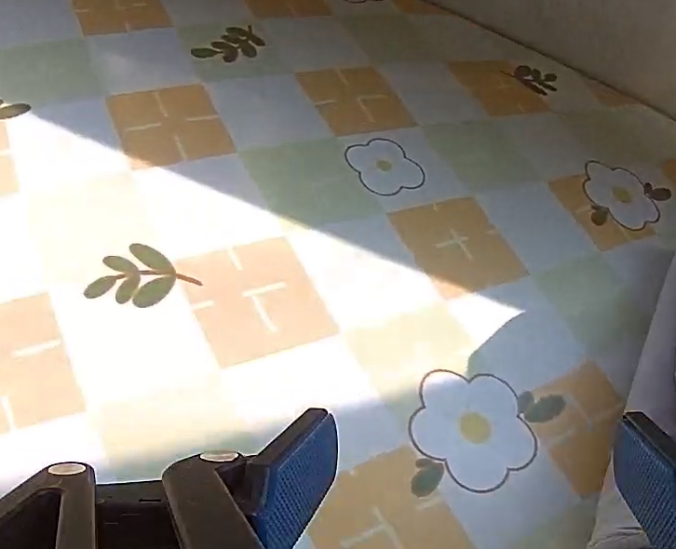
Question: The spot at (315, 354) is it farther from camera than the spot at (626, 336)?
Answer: no

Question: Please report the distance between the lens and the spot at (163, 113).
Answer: approximately 37.9 cm

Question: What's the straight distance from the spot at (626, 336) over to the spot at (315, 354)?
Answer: approximately 17.5 cm

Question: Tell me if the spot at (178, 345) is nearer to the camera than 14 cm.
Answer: no

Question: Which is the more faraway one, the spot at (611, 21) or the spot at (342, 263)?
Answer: the spot at (611, 21)

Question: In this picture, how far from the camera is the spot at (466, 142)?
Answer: approximately 42.9 cm

